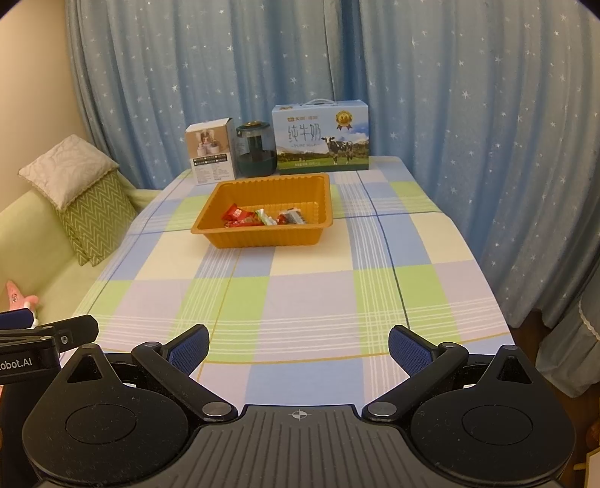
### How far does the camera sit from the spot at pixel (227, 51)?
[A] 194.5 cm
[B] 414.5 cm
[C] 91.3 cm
[C] 91.3 cm

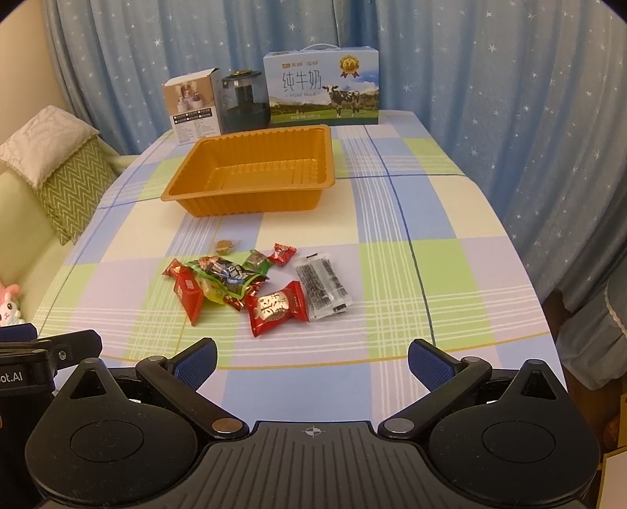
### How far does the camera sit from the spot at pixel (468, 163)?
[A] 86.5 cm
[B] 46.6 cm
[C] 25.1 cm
[A] 86.5 cm

